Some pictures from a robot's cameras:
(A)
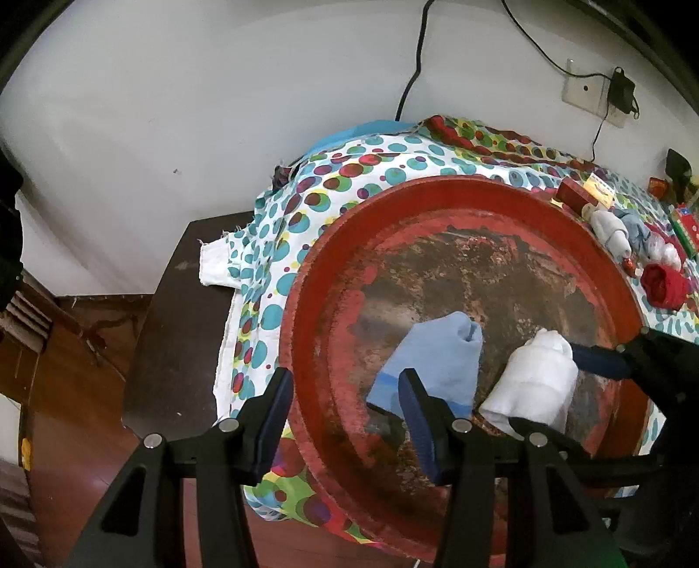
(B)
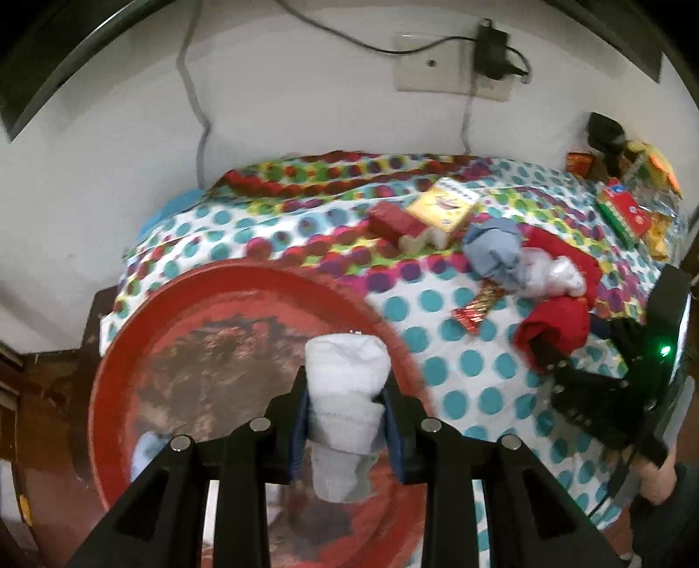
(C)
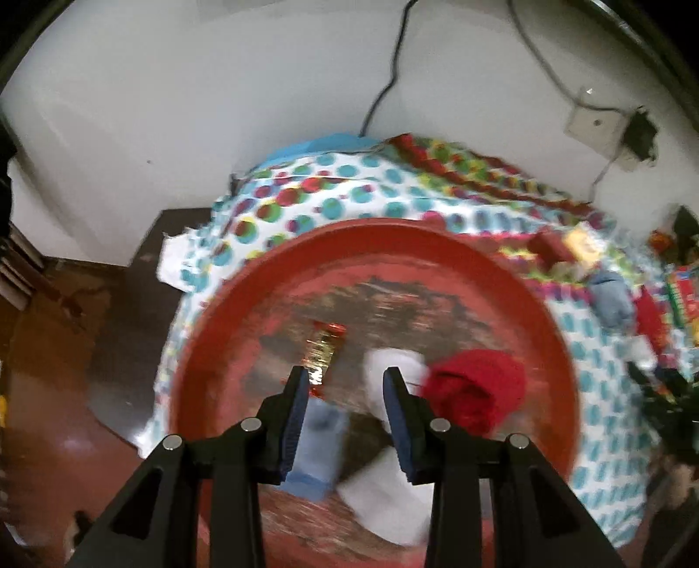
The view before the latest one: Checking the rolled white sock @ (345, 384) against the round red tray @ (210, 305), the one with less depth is the rolled white sock.
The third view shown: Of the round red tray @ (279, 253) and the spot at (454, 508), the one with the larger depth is the round red tray @ (279, 253).
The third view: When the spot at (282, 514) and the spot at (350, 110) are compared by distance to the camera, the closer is the spot at (282, 514).
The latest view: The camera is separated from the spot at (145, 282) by 42.5 centimeters.
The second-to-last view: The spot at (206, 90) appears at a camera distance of 22.3 centimeters.
